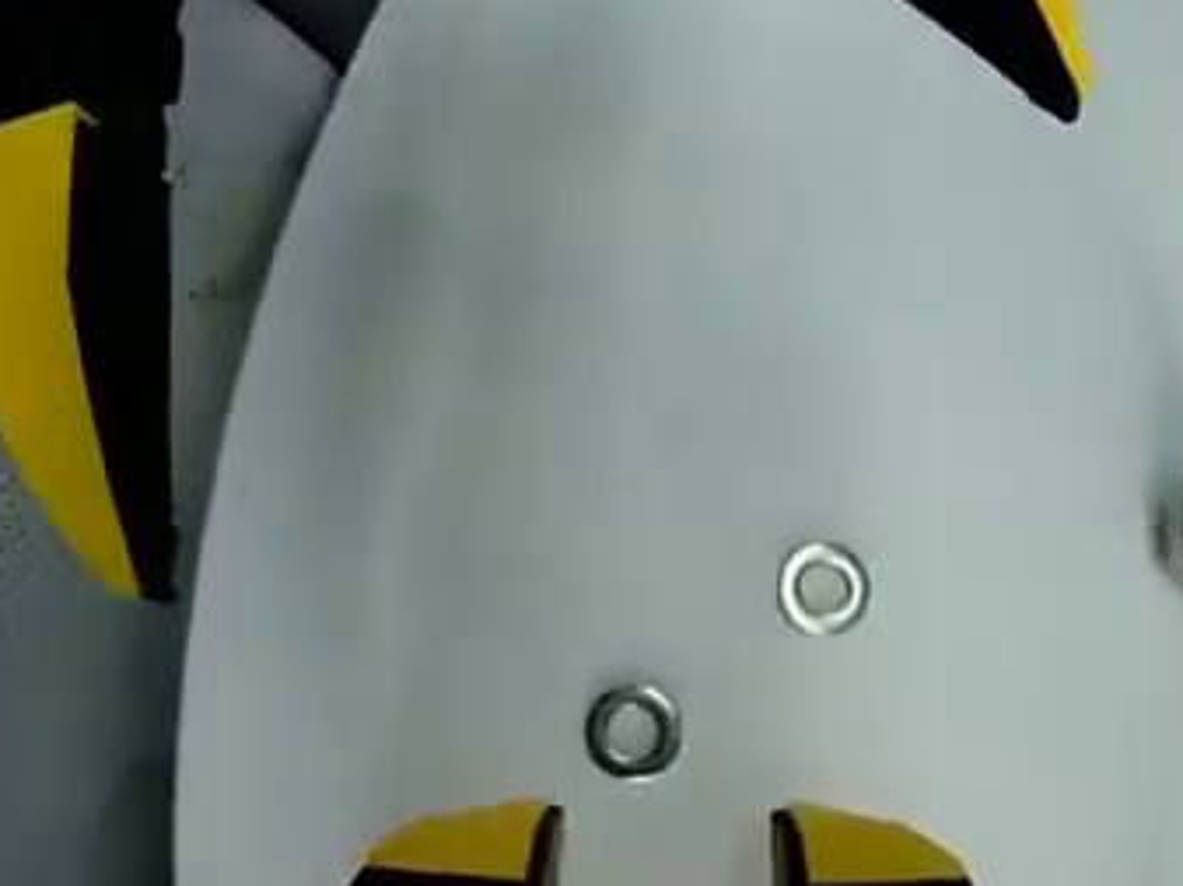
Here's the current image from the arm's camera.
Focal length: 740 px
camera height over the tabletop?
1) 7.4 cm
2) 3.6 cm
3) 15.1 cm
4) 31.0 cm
3)
